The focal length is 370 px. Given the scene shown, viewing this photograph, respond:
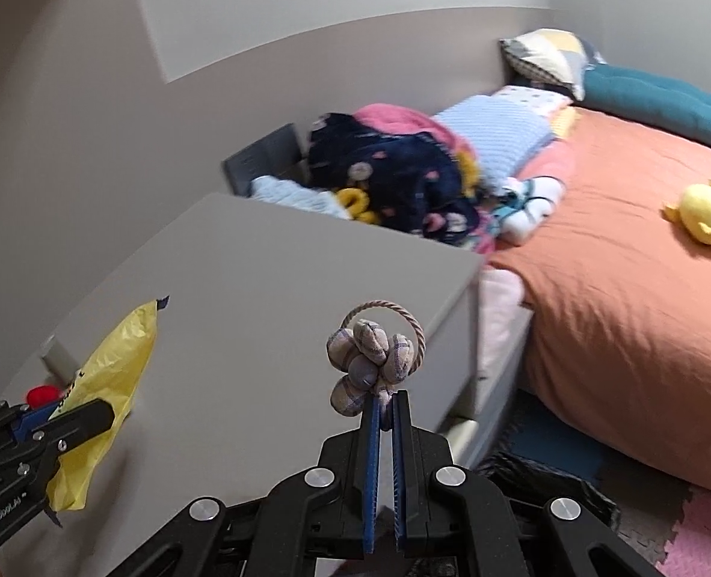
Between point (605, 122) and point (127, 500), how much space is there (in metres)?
1.801

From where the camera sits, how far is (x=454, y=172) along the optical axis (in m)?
0.567

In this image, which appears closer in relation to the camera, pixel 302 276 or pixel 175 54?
pixel 302 276

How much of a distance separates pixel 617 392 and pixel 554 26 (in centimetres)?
254.8

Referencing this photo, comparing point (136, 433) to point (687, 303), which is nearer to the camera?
point (136, 433)

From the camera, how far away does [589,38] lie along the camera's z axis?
173.6 cm

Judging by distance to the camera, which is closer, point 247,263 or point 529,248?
point 247,263

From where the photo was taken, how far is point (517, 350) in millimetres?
669

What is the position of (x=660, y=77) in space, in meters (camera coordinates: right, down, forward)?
(1.449, -1.086, 1.113)

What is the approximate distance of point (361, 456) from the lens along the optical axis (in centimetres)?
8.7

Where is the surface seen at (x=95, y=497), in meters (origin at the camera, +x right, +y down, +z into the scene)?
(-0.237, 0.177, 0.228)

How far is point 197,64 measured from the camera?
1.654 feet

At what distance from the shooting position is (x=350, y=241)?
399mm

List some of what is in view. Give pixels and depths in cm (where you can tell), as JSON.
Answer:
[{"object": "black bag", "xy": [554, 486], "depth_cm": 59.5}, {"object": "yellow plush", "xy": [708, 219]}, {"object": "orange bed", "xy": [687, 330], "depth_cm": 49.6}, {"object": "checked fabric flower", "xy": [371, 363], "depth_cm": 12.6}, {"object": "wrapper", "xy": [115, 366], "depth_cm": 16.4}]

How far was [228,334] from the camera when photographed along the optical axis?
0.337 metres

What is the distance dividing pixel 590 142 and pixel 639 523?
48.73 inches

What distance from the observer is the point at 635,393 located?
1.906 feet

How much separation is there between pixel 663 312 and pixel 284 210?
2.333ft
